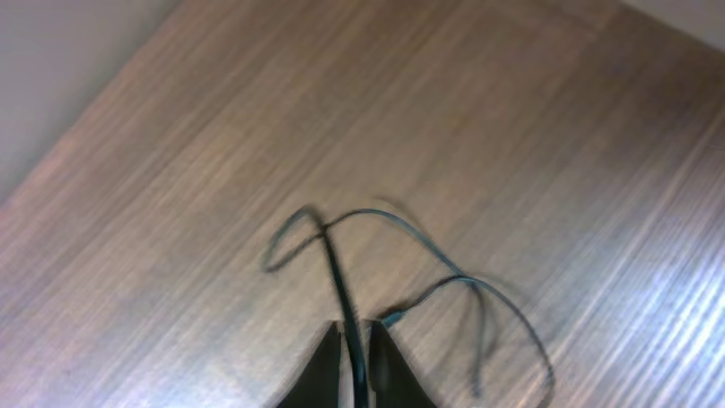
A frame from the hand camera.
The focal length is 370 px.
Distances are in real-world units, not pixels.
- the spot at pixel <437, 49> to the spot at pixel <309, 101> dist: 13.7 centimeters
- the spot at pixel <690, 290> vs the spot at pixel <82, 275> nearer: the spot at pixel <690, 290>
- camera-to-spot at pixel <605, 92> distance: 33.1 centimeters
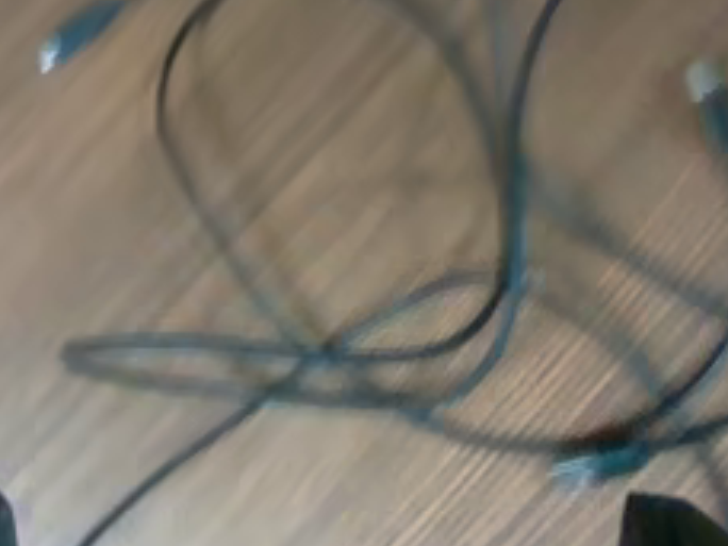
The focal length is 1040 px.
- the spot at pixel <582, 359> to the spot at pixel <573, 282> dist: 2.6 centimeters
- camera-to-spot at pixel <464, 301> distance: 37.5 centimeters
